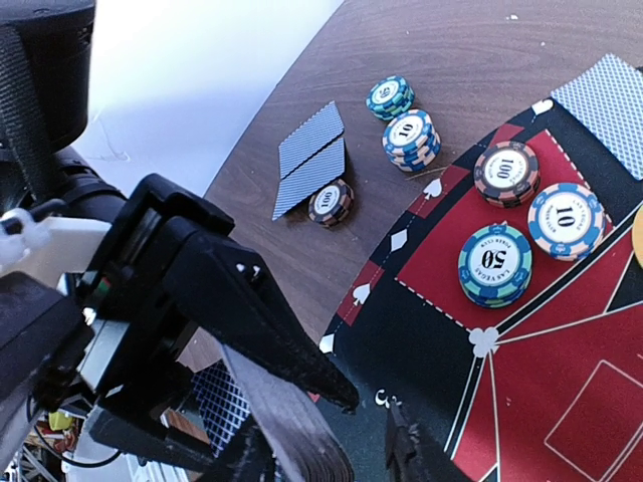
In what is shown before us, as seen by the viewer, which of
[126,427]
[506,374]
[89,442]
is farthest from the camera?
[89,442]

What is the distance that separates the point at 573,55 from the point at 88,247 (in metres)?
0.304

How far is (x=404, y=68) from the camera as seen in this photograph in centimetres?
29.8

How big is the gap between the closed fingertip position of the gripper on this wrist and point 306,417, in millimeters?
8

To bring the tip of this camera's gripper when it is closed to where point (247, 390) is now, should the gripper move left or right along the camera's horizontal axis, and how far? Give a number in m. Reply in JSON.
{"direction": "left", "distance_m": 0.024}

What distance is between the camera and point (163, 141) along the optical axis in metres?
0.484

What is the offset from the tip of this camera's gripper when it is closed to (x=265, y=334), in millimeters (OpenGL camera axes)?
(-20, 25, -7)

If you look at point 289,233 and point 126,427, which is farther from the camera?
point 289,233

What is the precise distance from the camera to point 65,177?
0.384 ft

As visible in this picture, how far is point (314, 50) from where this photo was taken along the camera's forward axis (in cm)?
46.5

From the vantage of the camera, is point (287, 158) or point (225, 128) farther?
point (225, 128)

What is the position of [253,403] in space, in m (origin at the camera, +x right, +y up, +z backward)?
(-0.021, -0.046, -0.087)

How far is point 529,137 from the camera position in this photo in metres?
0.179

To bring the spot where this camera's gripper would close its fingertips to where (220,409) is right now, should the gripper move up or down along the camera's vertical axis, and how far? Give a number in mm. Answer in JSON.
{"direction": "down", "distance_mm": 19}

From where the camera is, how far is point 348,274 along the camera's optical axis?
0.782 ft

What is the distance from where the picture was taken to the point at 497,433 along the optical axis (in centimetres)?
12.8

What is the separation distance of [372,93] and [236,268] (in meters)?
0.236

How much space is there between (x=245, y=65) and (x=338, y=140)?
29.2 centimetres

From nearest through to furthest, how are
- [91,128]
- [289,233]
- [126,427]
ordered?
[126,427] → [289,233] → [91,128]

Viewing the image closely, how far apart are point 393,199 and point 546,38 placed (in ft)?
0.605

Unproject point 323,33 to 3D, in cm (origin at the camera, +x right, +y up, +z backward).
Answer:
(-0.6, 32.9, -48.1)

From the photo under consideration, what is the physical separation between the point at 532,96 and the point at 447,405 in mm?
202

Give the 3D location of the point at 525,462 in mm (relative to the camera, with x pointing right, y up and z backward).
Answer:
(90, -101, -112)

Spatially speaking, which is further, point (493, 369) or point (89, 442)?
point (89, 442)

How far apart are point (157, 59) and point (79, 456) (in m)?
0.784

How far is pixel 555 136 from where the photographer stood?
0.167 m

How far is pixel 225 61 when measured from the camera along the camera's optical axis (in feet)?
1.561
